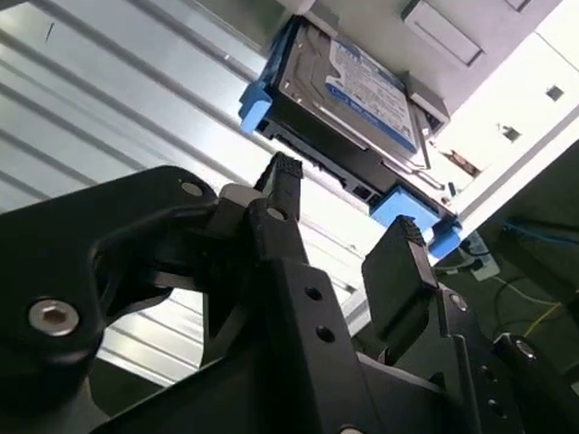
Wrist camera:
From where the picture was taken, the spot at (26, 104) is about 15.2 inches away.
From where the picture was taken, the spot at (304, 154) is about 8.5 inches away.
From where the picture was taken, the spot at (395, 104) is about 11.1 inches away.
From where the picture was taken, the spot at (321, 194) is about 16.1 inches away.
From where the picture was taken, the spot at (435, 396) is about 3.5 inches away.
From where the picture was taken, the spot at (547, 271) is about 54.4 inches away.
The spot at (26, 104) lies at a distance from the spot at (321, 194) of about 9.6 inches.
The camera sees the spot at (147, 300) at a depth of 4.5 inches.
